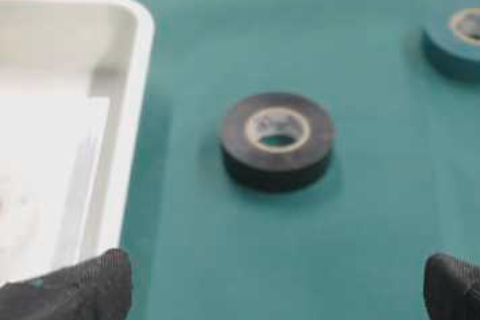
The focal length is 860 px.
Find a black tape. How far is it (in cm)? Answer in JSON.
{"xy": [275, 134], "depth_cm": 51.8}
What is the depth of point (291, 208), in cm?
48.3
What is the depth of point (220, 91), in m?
0.546
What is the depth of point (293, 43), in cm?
58.0
